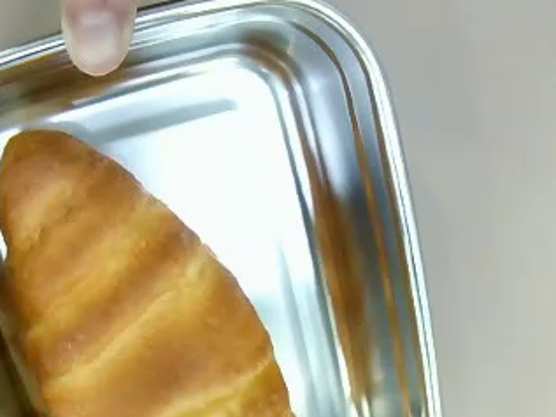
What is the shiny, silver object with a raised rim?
A metal tray
Is the spot at pixel [178, 356] less than 8.5 cm away from where the picture was taken? Yes or no?
no
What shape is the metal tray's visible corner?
The tray's corner is rounded.
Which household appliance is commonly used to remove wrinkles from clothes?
An iron
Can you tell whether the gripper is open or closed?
No, the photo doesn't show enough of a gripper to tell whether it is open or closed.
From the container at pixel [381, 209], how far is the spot at pixel [372, 202]?
0.4 cm
